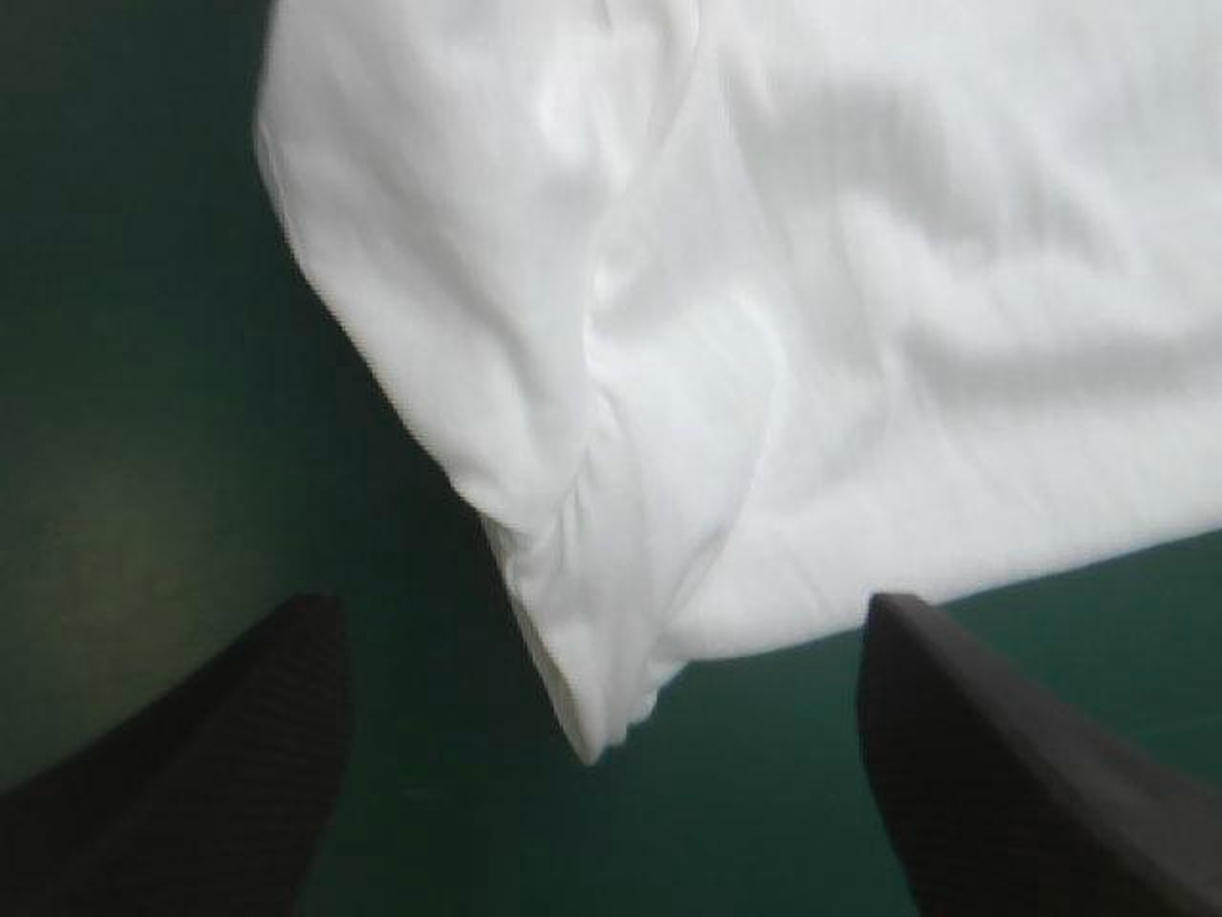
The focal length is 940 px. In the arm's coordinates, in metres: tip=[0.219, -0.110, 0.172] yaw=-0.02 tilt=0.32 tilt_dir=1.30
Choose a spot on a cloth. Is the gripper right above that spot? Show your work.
Cloth: at (778, 310)
Where the gripper would land: (583, 553)
Gap right in the picture ≈ 0.051 m
Gap up in the picture ≈ 0.049 m
Picture right, in the arm's axes = (cos(yaw), sin(yaw)) = (cos(-0.02), sin(-0.02)) = (1.000, -0.020)
Picture up, in the arm's axes = (-sin(yaw), cos(yaw)) = (0.020, 1.000)
Move = gap right × picture right + gap up × picture up = 0.051 × (1.000, -0.020) + 0.049 × (0.020, 1.000) = (0.052, 0.048) m
New position = tip + move = (0.219, -0.110) + (0.052, 0.048) = (0.271, -0.062) m
Length of the move = √(0.052² + 0.048²) = 0.071 m
Lined up (within 0.02 m)? 0.071 ≥ 0.02, so no
